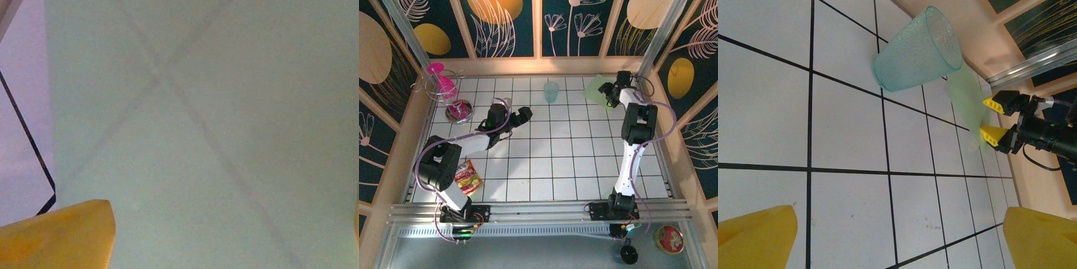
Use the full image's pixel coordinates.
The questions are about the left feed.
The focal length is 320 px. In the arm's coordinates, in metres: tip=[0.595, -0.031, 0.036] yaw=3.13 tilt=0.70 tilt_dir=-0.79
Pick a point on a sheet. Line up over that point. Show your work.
Sheet: pixel (210, 60)
Where the gripper would land: (261, 197)
Offset right in the image ~ -0.018 m
Offset up in the image ~ 0.047 m
Image right, in the arm's axes = (cos(yaw), sin(yaw)) = (cos(3.13), sin(3.13)) = (-1.000, 0.012)
Image up, in the arm's axes = (-sin(yaw), cos(yaw)) = (-0.012, -1.000)
Move = offset right * image right + offset up * image up = -0.018 * (-1.000, 0.012) + 0.047 * (-0.012, -1.000) = (0.017, -0.047) m
New position = tip + move = (0.595, -0.031) + (0.017, -0.047) = (0.612, -0.078) m
Distance to move = sqrt(0.017**2 + (-0.047)**2) = 0.050 m
Already lined up (within 0.02 m)? 0.050 >= 0.02, so no
